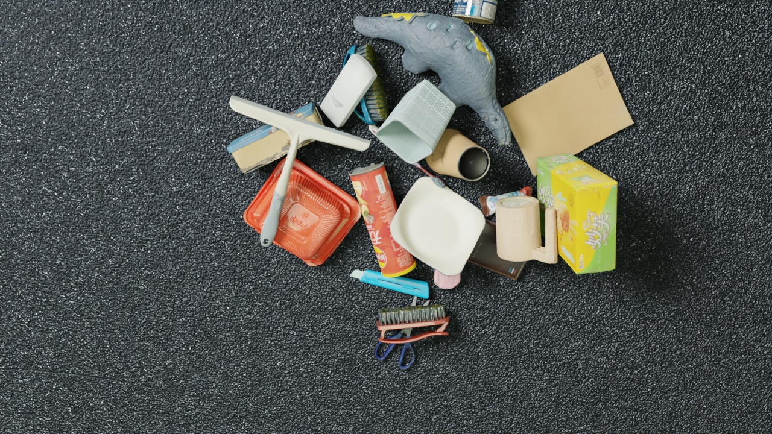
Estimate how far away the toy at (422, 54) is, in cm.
97.7
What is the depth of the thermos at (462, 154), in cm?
100.1
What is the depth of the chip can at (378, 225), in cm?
105.6
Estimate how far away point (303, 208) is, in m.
1.005
